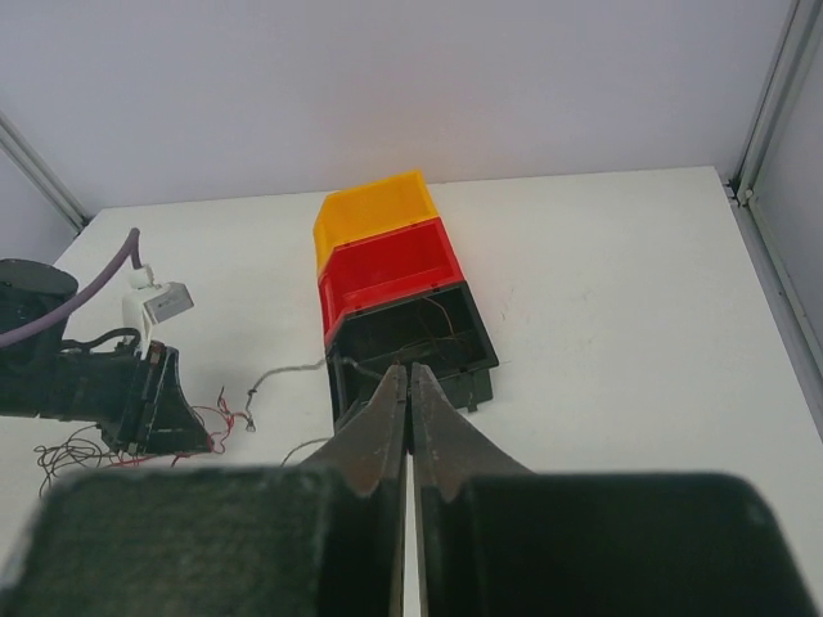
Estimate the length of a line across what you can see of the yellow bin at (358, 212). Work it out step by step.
Real size ~ 17.7 cm
Edge pixels: (313, 239), (425, 185)
Apparent size = sqrt((425 - 313)**2 + (239 - 185)**2) = 124 px
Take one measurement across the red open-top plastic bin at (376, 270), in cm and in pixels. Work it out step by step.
Real size ~ 17.4 cm
Edge pixels: (322, 301), (448, 240)
Apparent size = sqrt((448 - 322)**2 + (301 - 240)**2) = 140 px
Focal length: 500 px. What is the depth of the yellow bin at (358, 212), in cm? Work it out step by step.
Distance = focal length * real size / apparent size = 500 * 17.7 / 124 = 71.4 cm
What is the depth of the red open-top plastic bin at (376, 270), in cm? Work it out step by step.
Distance = focal length * real size / apparent size = 500 * 17.4 / 140 = 62.1 cm
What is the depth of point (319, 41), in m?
0.680
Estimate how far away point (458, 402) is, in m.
0.523
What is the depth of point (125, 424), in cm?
42.6
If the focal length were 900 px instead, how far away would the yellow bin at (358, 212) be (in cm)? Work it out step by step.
Distance = focal length * real size / apparent size = 900 * 17.7 / 124 = 128.5 cm
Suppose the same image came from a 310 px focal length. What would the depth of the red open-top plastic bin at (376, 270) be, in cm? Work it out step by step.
Distance = focal length * real size / apparent size = 310 * 17.4 / 140 = 38.5 cm
